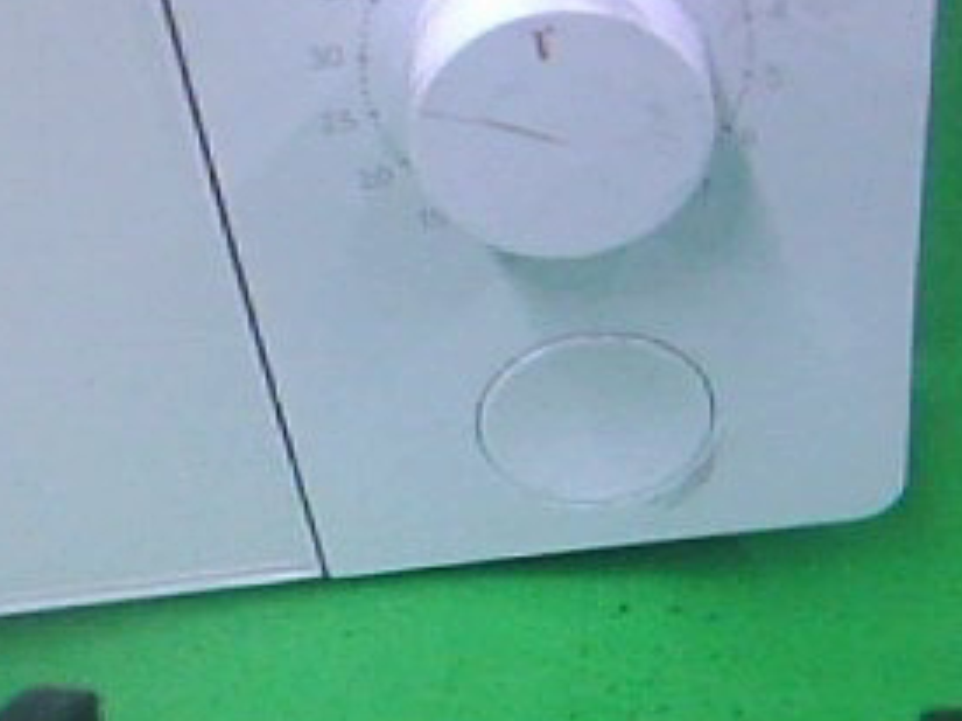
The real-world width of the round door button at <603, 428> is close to 35mm.
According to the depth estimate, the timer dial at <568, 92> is 199mm from the camera.
